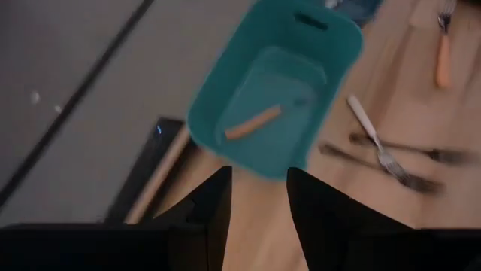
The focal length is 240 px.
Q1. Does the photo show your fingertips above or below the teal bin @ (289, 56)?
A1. The fingertips appear below the teal bin @ (289, 56) in the photo.

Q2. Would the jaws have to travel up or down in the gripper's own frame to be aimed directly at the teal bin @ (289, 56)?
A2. It's up in the gripper's frame.

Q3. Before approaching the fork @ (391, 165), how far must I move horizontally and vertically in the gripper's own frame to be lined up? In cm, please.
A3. Go 25.1 cm right and 13.5 cm down.

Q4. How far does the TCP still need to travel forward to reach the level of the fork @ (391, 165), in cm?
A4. 28.6 cm along the approach axis.

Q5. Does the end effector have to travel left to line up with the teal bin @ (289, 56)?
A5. no

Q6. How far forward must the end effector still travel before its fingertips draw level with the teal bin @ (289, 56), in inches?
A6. 16.2 in more.

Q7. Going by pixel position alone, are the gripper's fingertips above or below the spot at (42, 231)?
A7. In the 2D image, the gripper's fingertips are above the spot at (42, 231).

